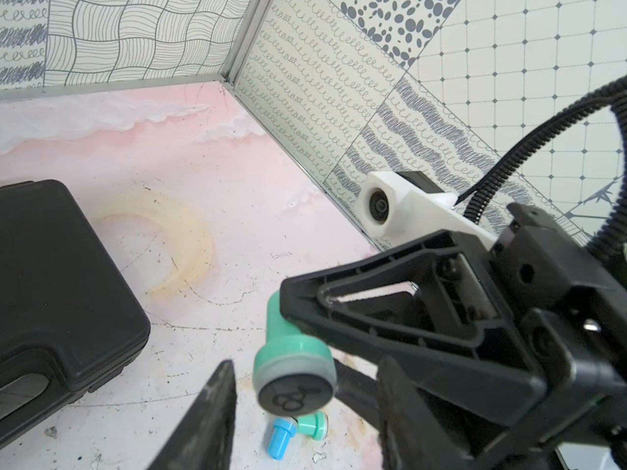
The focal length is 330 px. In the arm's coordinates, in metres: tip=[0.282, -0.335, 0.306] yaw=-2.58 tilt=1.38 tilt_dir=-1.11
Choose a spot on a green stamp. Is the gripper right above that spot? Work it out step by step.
Green stamp: pixel (295, 381)
Going straight down, the gripper lands at: (300, 385)
Offset right in the picture ≈ 0.000 m
Offset up in the picture ≈ 0.001 m
Picture right, in the arm's axes = (cos(yaw), sin(yaw)) = (cos(-2.58), sin(-2.58)) = (-0.846, -0.533)
Picture up, in the arm's axes = (-sin(yaw), cos(yaw)) = (0.533, -0.846)
Move = offset right × picture right + offset up × picture up = 0.000 × (-0.846, -0.533) + 0.001 × (0.533, -0.846) = (0.001, -0.001) m
Target = tip + move = (0.282, -0.335) + (0.001, -0.001) = (0.283, -0.336) m
Length of the move = √(0.001² + (-0.001)²) = 0.001 m
Lined up (within 0.02 m)? 0.001 < 0.02, so yes
